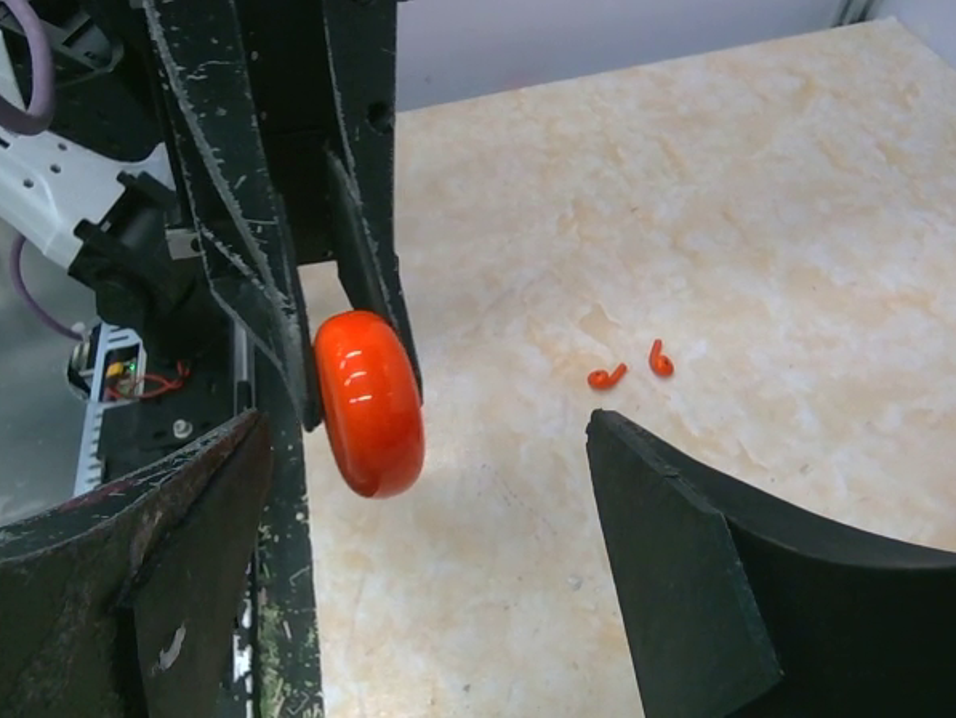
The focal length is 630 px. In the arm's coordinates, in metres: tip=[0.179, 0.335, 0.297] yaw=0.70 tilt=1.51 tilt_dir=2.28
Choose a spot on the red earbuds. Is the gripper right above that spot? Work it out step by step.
Red earbuds: at (601, 380)
Spot straight below the gripper: (465, 652)
Gap right in the image ≈ 0.104 m
Gap up in the image ≈ 0.181 m
Image right, in the arm's axes = (cos(yaw), sin(yaw)) = (cos(0.70), sin(0.70)) = (0.765, 0.644)
Image up, in the arm's axes = (-sin(yaw), cos(yaw)) = (-0.644, 0.765)
Move = gap right × image right + gap up × image up = 0.104 × (0.765, 0.644) + 0.181 × (-0.644, 0.765) = (-0.037, 0.205) m
New position = tip + move = (0.179, 0.335) + (-0.037, 0.205) = (0.142, 0.540) m
Length of the move = √((-0.037)² + 0.205²) = 0.208 m
Lined up (within 0.02 m)? 0.208 ≥ 0.02, so no
